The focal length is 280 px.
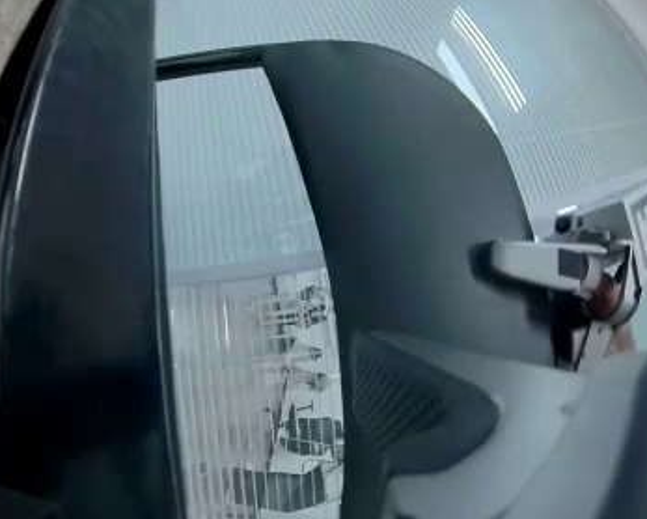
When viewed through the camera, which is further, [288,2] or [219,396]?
[288,2]

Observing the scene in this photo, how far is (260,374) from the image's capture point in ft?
1.64

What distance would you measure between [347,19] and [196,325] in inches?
32.16

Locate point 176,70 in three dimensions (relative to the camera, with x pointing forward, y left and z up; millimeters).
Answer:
(252, 162, 227)

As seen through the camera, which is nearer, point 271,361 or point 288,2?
point 271,361

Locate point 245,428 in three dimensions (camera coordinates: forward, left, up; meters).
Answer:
(0.488, 0.123, -0.319)

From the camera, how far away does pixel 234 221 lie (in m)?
0.53

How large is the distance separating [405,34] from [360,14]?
5.18 inches

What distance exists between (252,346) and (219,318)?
8.2 centimetres

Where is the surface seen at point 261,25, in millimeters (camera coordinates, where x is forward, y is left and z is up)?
(587, 119, 624)

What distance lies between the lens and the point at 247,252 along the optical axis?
0.53m

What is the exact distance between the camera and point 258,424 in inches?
19.27

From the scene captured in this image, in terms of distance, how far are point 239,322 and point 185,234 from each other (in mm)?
209

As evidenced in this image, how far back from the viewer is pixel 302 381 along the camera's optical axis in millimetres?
497

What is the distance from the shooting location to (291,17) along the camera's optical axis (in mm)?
590

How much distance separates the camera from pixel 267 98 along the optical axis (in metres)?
0.56

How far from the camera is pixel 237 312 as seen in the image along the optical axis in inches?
20.21

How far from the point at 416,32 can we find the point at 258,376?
2.784 feet

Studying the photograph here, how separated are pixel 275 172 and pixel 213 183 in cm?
13.3

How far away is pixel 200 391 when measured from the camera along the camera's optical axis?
487 millimetres
